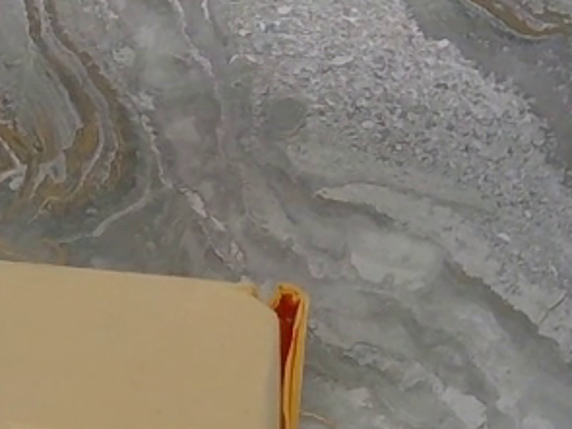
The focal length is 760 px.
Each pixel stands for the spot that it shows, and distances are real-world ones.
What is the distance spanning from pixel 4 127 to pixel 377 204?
0.11 meters

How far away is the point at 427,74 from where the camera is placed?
0.22 metres

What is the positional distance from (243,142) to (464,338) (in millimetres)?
81

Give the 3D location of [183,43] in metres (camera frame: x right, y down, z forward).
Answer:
(-0.030, -0.050, 0.220)

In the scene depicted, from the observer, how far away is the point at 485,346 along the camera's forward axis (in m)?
0.20

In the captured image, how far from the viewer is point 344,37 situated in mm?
221

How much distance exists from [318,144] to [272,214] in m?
0.02

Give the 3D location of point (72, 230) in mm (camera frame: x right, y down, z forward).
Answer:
(-59, 4, 209)

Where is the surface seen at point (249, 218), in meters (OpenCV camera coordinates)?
(-0.010, 0.001, 0.210)

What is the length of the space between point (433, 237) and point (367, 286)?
23 millimetres

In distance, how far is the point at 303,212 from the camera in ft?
0.69

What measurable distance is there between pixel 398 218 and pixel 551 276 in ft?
0.14

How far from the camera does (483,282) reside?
0.680 feet

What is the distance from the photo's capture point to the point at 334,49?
0.721 ft

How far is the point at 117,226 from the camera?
20.9 cm

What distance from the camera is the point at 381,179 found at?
8.37 inches

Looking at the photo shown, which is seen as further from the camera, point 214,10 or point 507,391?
point 214,10

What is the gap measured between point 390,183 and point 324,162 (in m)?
0.02

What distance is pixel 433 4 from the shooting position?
223 mm
